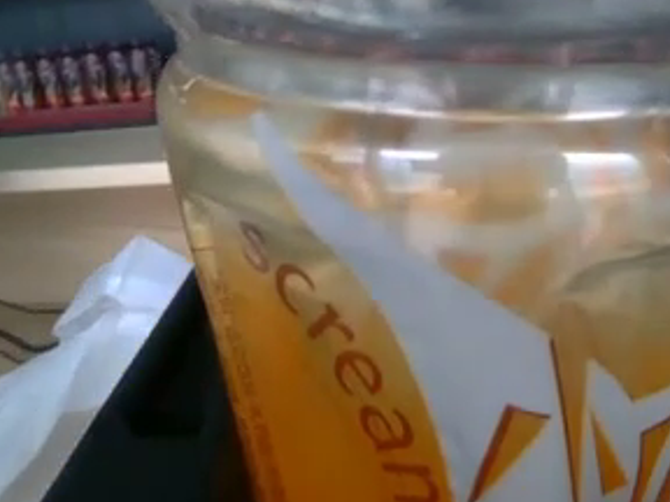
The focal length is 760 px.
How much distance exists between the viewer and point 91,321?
1.762ft

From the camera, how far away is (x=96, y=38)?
231.6 centimetres

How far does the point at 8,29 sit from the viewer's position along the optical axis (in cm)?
234.1

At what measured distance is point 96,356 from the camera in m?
0.54

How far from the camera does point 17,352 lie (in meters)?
0.72

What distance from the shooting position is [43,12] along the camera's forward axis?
2303 millimetres

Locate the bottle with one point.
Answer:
(505,259)

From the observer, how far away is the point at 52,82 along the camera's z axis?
2175mm

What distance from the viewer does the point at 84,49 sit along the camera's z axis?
2.16 meters

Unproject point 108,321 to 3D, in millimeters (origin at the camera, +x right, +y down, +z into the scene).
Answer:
(-152, 49, 538)
